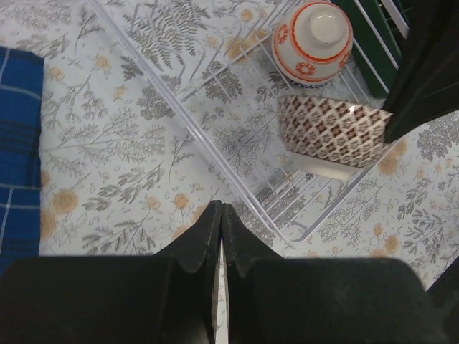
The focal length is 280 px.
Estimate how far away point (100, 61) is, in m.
0.364
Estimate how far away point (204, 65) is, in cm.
40.2
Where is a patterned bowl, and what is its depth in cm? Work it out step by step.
Position in the image: (311, 43)
Endpoints: (277, 25), (347, 58)
Apparent size = √((347 - 277)² + (58 - 25)²) = 77 px
Real size ≈ 10.5 cm
Depth = focal length · real size / apparent size = 280 · 10.5 / 77 = 38.2 cm
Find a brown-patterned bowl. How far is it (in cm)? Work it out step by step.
Position in the image: (332, 136)
Endpoints: (280, 128), (388, 148)
Apparent size = √((388 - 280)² + (148 - 128)²) = 110 px
Real size ≈ 9.0 cm
Depth = focal length · real size / apparent size = 280 · 9.0 / 110 = 22.9 cm
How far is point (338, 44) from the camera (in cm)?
35.8
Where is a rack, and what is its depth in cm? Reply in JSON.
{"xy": [203, 51], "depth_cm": 40.2}
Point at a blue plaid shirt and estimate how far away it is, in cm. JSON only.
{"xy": [21, 68], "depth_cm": 31.6}
